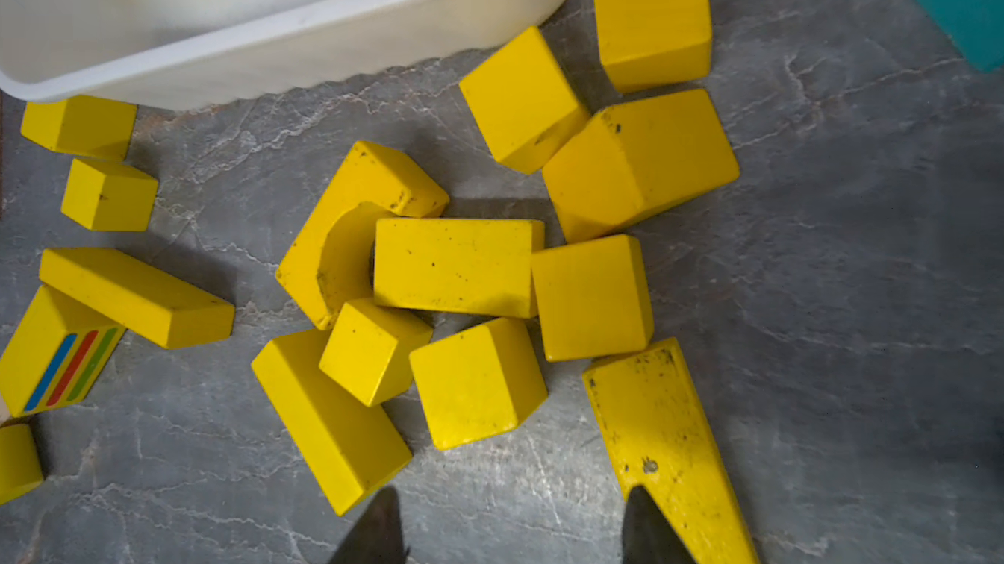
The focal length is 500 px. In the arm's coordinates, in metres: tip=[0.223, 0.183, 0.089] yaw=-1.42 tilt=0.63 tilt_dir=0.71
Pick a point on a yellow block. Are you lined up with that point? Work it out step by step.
Yellow block: pixel (660, 441)
Where the gripper would land if lowered vertically: (593, 412)
Gap right in the picture ≈ 0.023 m
Gap up in the picture ≈ -0.001 m
Picture right, in the arm's axes = (cos(yaw), sin(yaw)) = (cos(-1.42), sin(-1.42)) = (0.150, -0.989)
Picture up, in the arm's axes = (-sin(yaw), cos(yaw)) = (0.989, 0.150)
Move = gap right × picture right + gap up × picture up = 0.023 × (0.150, -0.989) + (-0.001) × (0.989, 0.150) = (0.002, -0.023) m
Target = tip + move = (0.223, 0.183) + (0.002, -0.023) = (0.225, 0.160) m
Length of the move = √(0.002² + (-0.023)²) = 0.023 m
Lined up (within 0.02 m)? 0.023 ≥ 0.02, so no
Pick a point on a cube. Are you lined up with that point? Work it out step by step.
Cube: pixel (475, 372)
Where the gripper would land if lowered vertically: (593, 412)
Gap right in the picture ≈ -0.029 m
Gap up in the picture ≈ 0.016 m
Picture right, in the arm's axes = (cos(yaw), sin(yaw)) = (cos(-1.42), sin(-1.42)) = (0.150, -0.989)
Picture up, in the arm's axes = (-sin(yaw), cos(yaw)) = (0.989, 0.150)
Move = gap right × picture right + gap up × picture up = -0.029 × (0.150, -0.989) + 0.016 × (0.989, 0.150) = (0.011, 0.031) m
Target = tip + move = (0.223, 0.183) + (0.011, 0.031) = (0.234, 0.214) m
Length of the move = √(0.011² + 0.031²) = 0.033 m
Lined up (within 0.02 m)? 0.033 ≥ 0.02, so no
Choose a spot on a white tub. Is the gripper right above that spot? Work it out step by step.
White tub: pixel (276, 21)
Where the gripper would land if lowered vertically: (593, 412)
Gap right in the picture ≈ -0.071 m
Gap up in the picture ≈ 0.106 m
Picture right, in the arm's axes = (cos(yaw), sin(yaw)) = (cos(-1.42), sin(-1.42)) = (0.150, -0.989)
Picture up, in the arm's axes = (-sin(yaw), cos(yaw)) = (0.989, 0.150)
Move = gap right × picture right + gap up × picture up = -0.071 × (0.150, -0.989) + 0.106 × (0.989, 0.150) = (0.094, 0.086) m
Target = tip + move = (0.223, 0.183) + (0.094, 0.086) = (0.317, 0.269) m
Length of the move = √(0.094² + 0.086²) = 0.127 m
Lined up (within 0.02 m)? 0.127 ≥ 0.02, so no
